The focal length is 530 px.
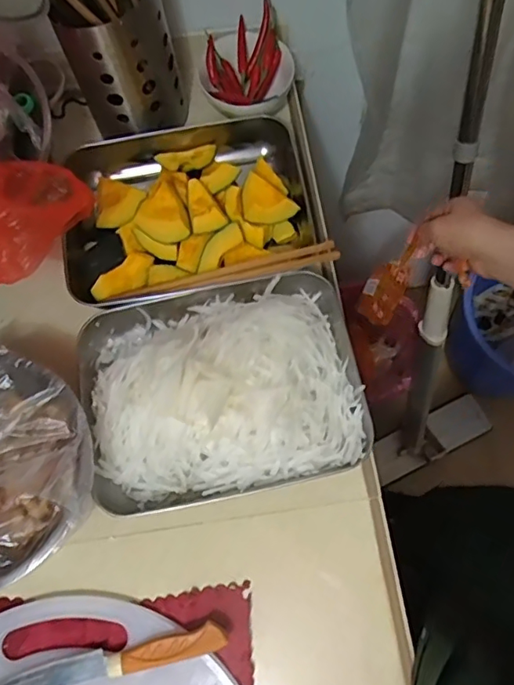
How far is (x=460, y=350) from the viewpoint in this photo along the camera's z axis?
50.78 inches

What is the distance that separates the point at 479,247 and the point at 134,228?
344 millimetres

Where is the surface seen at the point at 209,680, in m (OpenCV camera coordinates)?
(-0.040, 0.288, 0.448)

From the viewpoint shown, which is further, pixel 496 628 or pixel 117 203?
pixel 117 203

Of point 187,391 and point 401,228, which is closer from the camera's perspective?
point 187,391

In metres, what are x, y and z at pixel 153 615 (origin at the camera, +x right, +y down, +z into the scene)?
(-0.090, 0.239, 0.461)

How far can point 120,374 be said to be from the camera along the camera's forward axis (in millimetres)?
487

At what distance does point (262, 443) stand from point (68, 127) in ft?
1.59

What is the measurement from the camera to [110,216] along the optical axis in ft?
1.91

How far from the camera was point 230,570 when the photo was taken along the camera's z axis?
0.68m

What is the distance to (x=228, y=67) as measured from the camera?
619mm

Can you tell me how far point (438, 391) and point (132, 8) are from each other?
1.07m

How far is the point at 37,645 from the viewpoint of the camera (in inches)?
17.95

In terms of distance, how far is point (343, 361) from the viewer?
0.51 m

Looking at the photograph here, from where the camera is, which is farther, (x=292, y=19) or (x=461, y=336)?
(x=461, y=336)

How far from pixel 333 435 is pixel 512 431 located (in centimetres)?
100.9

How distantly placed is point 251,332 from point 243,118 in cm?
26.9

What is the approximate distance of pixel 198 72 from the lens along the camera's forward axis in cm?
62.1

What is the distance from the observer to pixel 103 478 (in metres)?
0.48

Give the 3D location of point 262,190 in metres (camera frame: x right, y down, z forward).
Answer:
(0.006, -0.160, 0.552)

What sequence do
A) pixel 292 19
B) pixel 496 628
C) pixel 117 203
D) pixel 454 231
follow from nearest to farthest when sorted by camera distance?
pixel 496 628, pixel 454 231, pixel 117 203, pixel 292 19

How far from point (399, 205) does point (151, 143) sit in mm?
555

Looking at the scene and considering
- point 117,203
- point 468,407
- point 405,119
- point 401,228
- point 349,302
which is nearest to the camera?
point 117,203
